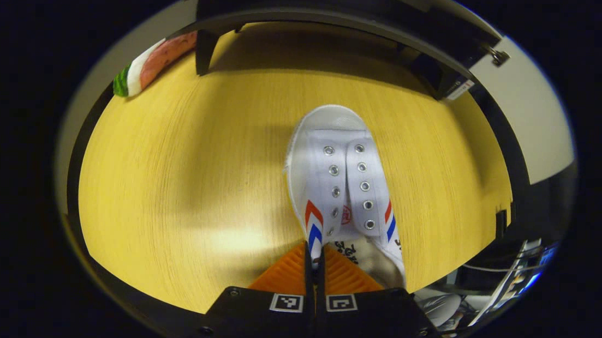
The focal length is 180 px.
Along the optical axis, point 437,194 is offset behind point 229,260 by 5 cm.
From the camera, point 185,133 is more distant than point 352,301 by 12 cm.
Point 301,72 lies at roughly 24 cm from the camera.
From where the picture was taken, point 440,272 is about 15 cm away.
